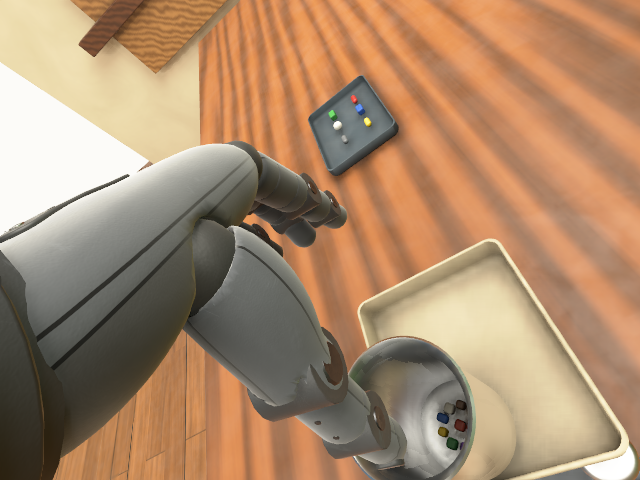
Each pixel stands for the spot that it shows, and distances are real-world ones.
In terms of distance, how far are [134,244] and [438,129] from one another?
438 millimetres

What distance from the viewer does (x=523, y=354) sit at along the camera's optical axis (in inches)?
10.13

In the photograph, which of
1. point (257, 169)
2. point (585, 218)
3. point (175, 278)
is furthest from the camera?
point (585, 218)

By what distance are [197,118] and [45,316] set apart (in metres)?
2.796

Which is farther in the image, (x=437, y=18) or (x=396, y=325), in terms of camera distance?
(x=437, y=18)

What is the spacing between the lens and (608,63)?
355 mm

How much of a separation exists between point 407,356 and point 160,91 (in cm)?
264.9

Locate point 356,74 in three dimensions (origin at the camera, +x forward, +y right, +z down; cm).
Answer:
(60.2, 6.0, -27.4)

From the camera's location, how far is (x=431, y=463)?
9.52 inches

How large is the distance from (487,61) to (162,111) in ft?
8.194

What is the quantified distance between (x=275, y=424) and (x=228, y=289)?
1.178ft

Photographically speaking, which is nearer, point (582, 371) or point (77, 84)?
point (582, 371)

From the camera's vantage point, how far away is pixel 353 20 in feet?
2.267

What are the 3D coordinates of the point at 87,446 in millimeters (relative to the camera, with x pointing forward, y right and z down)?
(1933, -1235, 1097)

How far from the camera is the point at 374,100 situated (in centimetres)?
53.9

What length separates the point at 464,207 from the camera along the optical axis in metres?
0.375

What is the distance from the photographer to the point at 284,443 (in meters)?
0.373

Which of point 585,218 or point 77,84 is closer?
point 585,218

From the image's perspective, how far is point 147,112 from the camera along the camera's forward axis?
97.20 inches

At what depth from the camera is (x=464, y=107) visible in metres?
0.436

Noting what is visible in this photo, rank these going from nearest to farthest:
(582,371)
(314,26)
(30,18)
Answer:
1. (582,371)
2. (314,26)
3. (30,18)

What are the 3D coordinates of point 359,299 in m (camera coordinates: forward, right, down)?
(0.399, 0.043, 0.065)

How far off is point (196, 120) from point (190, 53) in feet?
1.490
